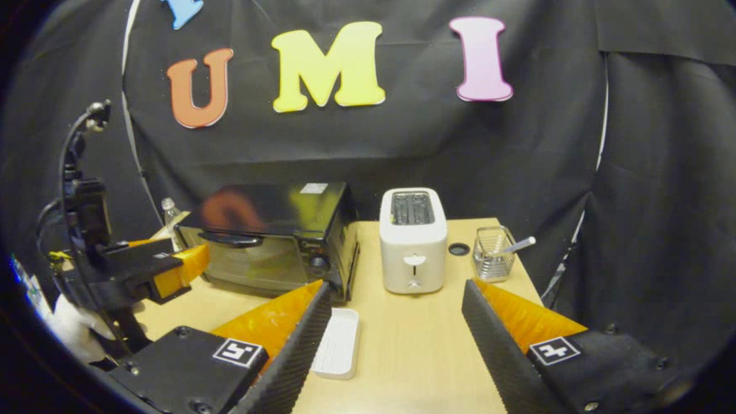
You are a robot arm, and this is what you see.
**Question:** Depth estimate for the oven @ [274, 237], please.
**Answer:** That's 42.1 cm.

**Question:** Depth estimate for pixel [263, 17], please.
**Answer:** That's 62.7 cm.

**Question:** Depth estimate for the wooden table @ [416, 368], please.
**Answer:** That's 35.7 cm.

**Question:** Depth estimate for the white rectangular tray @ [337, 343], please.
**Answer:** That's 40.9 cm.

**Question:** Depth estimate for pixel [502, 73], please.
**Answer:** That's 62.8 cm.

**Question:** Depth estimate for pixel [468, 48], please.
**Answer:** That's 61.0 cm.

